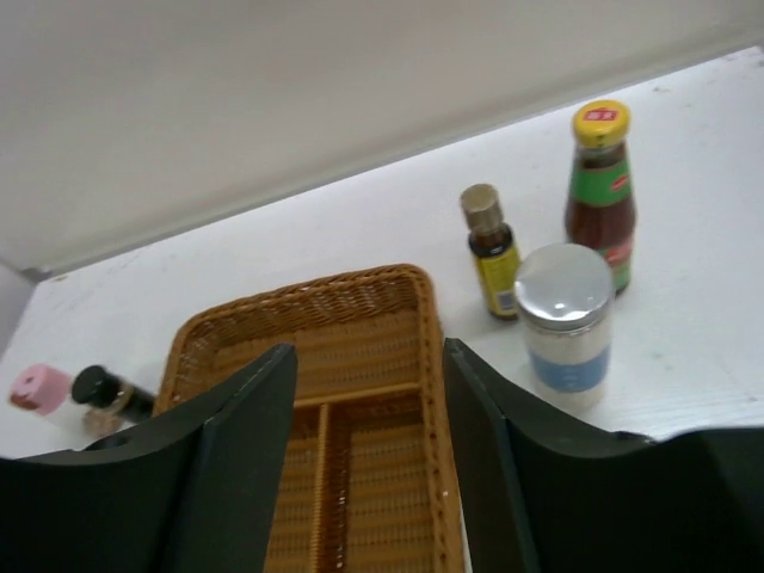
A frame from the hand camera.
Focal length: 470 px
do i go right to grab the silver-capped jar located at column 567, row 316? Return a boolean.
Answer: true
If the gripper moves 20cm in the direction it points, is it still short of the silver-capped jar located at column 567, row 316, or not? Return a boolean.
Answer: false
